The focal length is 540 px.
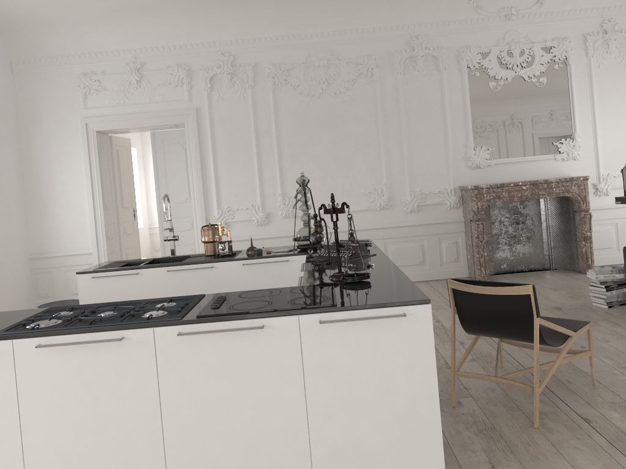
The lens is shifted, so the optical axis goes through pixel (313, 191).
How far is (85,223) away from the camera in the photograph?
7332 millimetres

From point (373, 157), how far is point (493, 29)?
2.35 metres

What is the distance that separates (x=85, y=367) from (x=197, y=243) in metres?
4.99

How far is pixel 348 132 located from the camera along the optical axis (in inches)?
287

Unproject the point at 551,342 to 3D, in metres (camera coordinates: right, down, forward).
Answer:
(1.43, 0.91, 3.24)

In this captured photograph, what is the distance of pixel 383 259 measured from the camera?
142 inches

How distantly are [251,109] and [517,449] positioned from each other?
546 centimetres

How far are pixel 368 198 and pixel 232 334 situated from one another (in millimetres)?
5105

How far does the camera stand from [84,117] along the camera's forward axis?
731 cm

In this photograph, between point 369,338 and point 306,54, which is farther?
point 306,54

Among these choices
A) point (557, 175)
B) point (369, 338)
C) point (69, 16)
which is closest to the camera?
point (369, 338)

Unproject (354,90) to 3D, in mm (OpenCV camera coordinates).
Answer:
(565, -1366, 7286)

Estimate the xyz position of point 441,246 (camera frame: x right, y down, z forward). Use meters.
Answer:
(1.74, 0.75, 7.30)

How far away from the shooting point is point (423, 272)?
7.29 metres

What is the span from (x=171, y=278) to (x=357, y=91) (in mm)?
3960

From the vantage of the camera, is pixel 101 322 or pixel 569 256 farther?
pixel 569 256

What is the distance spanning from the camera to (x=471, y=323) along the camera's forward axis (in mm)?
3362

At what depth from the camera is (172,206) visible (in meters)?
7.89

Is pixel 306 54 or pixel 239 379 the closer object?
pixel 239 379

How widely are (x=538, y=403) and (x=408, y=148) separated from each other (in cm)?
466

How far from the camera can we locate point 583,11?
7.22 m

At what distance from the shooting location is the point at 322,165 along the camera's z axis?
24.0 ft

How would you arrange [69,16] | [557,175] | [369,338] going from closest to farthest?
1. [369,338]
2. [69,16]
3. [557,175]
